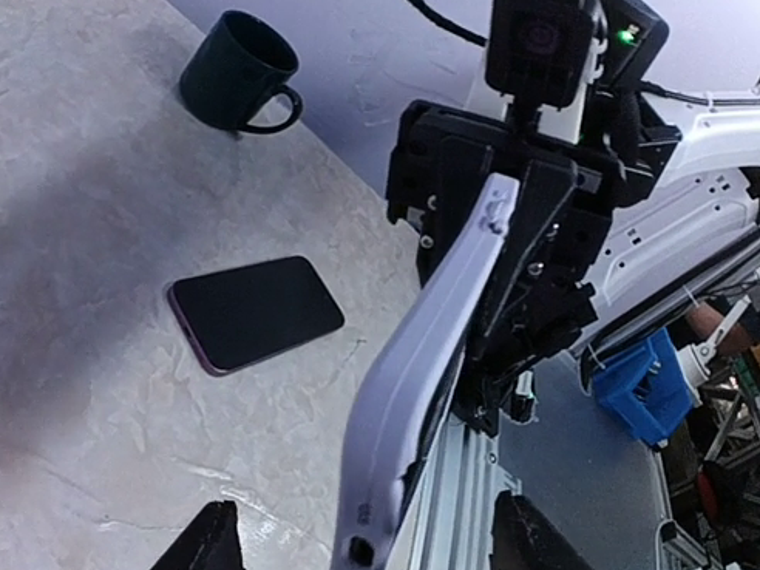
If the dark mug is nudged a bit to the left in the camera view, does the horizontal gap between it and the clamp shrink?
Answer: no
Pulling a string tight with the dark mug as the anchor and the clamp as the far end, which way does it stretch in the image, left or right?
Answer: right
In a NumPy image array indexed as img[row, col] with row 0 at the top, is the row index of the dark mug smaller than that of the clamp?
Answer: yes
